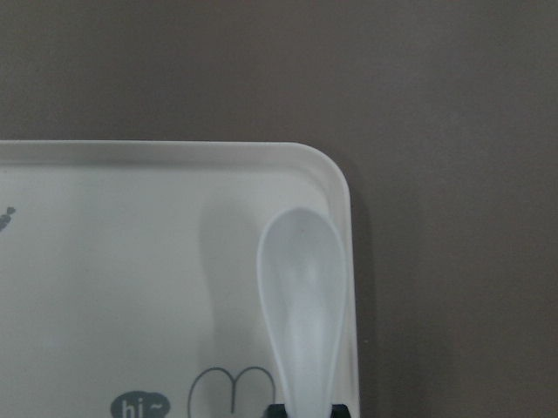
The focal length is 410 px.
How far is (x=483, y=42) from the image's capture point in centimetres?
27.7

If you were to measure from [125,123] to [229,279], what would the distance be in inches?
4.77

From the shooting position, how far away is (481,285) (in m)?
0.217

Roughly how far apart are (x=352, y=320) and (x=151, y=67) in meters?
0.204

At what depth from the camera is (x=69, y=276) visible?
216 mm

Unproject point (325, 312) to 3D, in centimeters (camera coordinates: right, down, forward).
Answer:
(2.0, 4.5, 18.0)

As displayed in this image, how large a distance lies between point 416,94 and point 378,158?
55 mm

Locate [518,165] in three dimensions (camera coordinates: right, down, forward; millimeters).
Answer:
(143, -27, 243)

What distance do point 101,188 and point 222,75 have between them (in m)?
0.106

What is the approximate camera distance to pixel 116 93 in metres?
0.261

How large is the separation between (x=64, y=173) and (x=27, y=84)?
0.250 ft

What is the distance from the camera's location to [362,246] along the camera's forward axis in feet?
0.735

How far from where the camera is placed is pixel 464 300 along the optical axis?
0.214 metres

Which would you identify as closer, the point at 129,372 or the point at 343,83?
the point at 129,372

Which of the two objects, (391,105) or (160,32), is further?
(160,32)

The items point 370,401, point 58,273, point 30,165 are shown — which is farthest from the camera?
point 30,165

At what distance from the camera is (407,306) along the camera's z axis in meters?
0.213

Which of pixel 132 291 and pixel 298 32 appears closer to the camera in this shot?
pixel 132 291

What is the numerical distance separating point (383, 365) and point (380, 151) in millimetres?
122

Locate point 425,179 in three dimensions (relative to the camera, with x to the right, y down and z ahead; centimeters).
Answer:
(8.6, -1.9, 23.9)

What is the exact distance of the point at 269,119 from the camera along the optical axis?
25.4 centimetres

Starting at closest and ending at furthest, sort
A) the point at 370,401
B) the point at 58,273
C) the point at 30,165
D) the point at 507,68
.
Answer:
the point at 370,401, the point at 58,273, the point at 30,165, the point at 507,68

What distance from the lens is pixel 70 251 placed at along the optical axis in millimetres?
221
